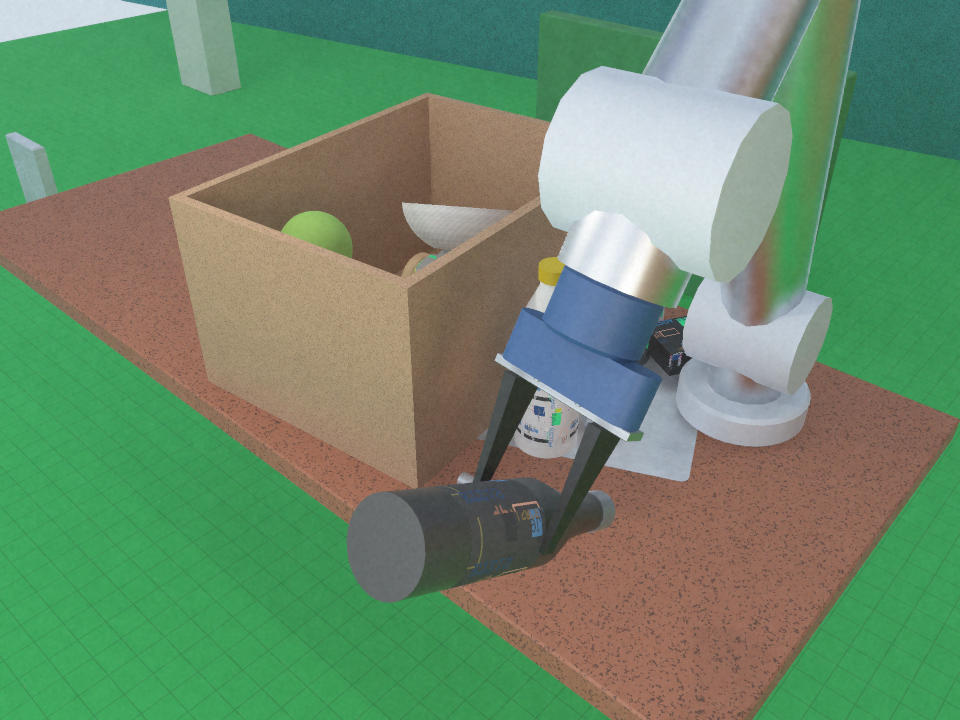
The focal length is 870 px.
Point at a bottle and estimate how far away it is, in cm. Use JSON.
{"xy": [458, 534], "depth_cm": 48.0}
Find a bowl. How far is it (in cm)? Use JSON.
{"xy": [449, 223], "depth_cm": 88.0}
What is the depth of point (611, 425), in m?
0.51
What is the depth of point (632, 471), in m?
0.84
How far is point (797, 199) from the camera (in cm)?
72.2
